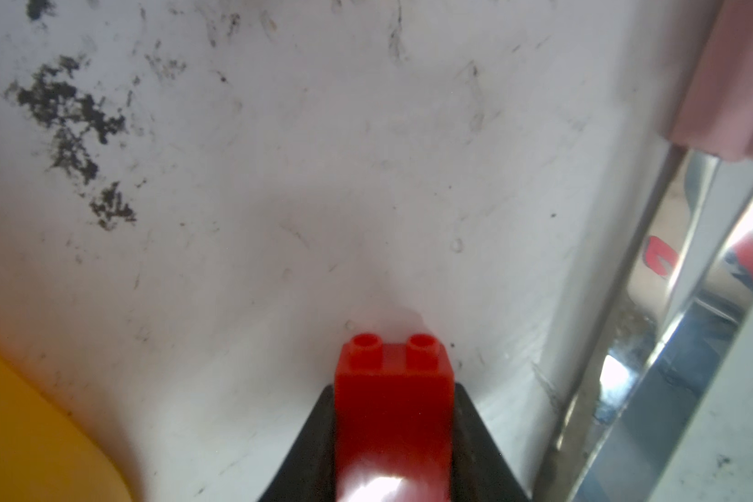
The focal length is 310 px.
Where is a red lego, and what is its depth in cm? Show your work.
Position in the image: (393, 381)
Endpoints: (336, 417), (452, 417)
Apparent size = 452 - 336 = 116 px
Real size ≈ 3.0 cm
Depth = focal length · real size / apparent size = 310 · 3.0 / 116 = 8.0 cm
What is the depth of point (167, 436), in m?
0.098
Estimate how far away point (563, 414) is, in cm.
9.7
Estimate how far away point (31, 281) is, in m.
0.093
